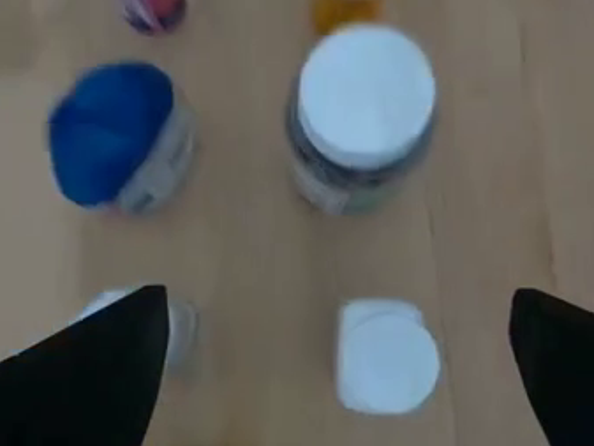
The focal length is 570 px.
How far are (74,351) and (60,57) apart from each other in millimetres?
356

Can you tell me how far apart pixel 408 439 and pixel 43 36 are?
1.129ft

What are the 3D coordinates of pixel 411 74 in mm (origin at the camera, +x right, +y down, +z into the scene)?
(42, -54, 209)

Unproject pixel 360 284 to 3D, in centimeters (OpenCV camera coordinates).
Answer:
(3.5, 3.4, 31.7)

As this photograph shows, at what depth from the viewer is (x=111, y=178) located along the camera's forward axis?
9.70 inches

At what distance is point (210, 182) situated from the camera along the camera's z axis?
32.5 cm

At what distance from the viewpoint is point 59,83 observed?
379 millimetres

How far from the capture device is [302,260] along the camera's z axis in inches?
12.57

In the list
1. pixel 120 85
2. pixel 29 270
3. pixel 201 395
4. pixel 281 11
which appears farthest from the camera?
pixel 29 270

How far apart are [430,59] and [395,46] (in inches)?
7.07

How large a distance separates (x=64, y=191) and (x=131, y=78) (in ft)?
0.195

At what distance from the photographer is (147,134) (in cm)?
24.4

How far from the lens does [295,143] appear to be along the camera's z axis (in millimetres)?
241

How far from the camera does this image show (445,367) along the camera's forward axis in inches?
13.37

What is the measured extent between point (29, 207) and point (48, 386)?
1.105ft

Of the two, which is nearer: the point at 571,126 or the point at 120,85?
the point at 120,85

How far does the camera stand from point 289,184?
0.325 m

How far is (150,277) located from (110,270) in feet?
0.077

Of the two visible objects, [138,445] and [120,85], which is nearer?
[138,445]

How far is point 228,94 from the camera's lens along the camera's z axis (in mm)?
332

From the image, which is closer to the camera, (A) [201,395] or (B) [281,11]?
(A) [201,395]

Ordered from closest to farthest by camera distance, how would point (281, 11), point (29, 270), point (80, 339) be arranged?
point (80, 339)
point (281, 11)
point (29, 270)

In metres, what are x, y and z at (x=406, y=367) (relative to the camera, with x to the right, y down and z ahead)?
(0.044, 0.058, 0.228)
